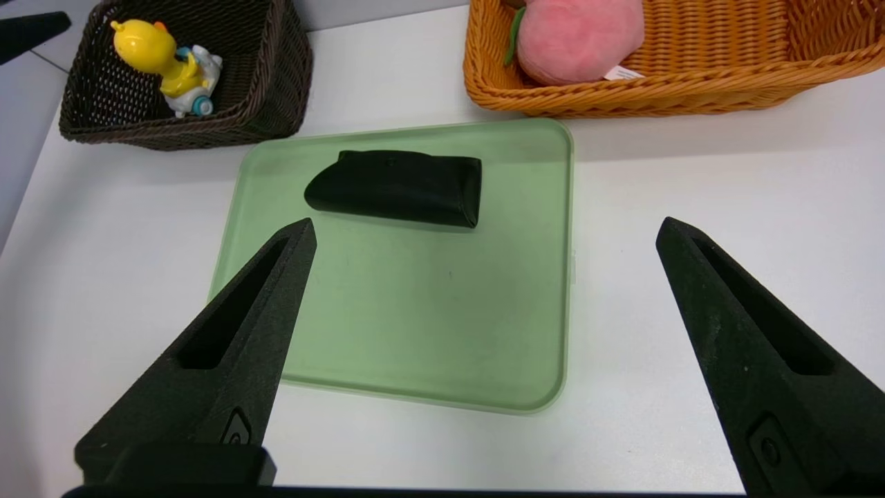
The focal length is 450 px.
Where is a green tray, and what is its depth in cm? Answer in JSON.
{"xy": [434, 313], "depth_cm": 41.5}
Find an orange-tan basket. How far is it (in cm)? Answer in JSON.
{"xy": [733, 54], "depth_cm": 39.4}
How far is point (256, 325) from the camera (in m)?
0.08
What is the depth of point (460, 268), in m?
0.42
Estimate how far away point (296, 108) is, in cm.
51.7
